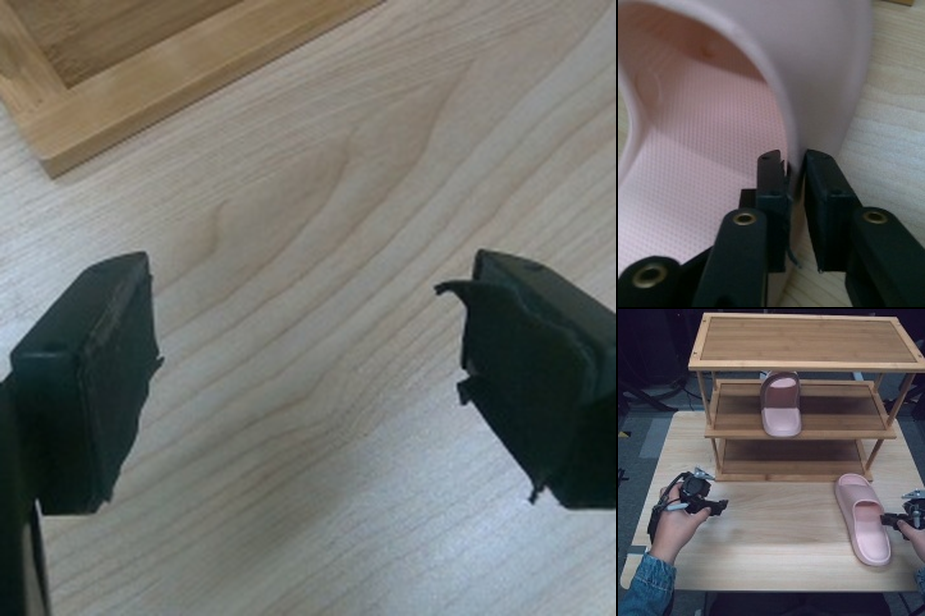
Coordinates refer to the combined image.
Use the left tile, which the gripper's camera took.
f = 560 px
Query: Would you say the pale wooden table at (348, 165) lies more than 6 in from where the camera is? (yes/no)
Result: Yes
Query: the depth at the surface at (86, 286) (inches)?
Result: Its depth is about 3.6 in.
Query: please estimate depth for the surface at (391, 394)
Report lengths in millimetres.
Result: Roughly 168 mm.
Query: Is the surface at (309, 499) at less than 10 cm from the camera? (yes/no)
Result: No
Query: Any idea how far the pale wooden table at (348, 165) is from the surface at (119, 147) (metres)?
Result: About 0.077 m apart.
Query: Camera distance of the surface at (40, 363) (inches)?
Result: It's roughly 2.8 in from the lens.
